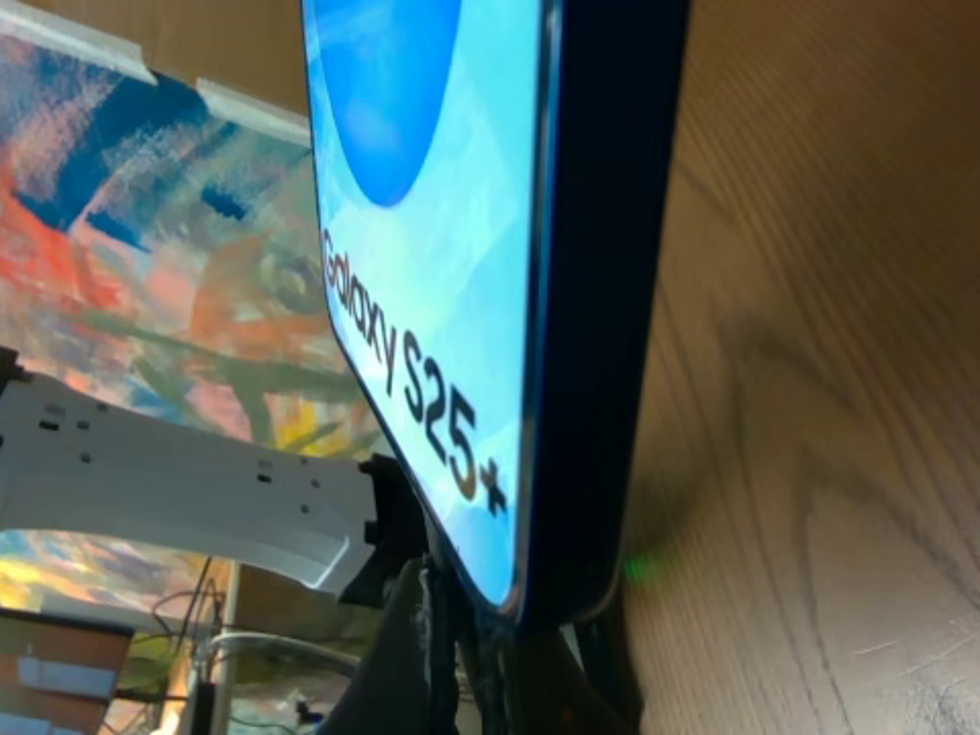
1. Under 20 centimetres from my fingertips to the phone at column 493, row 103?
Yes.
